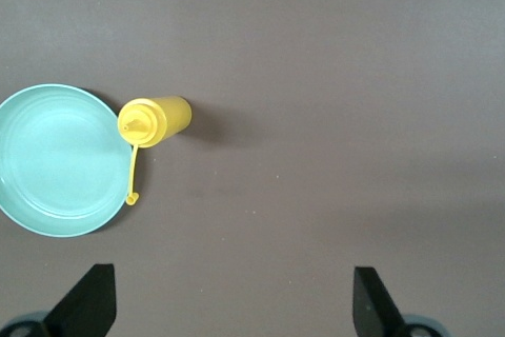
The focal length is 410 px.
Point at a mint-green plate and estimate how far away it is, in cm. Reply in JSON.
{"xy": [55, 152], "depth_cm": 53.4}
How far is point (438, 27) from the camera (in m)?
0.503
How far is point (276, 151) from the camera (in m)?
0.529
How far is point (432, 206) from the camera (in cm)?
53.2
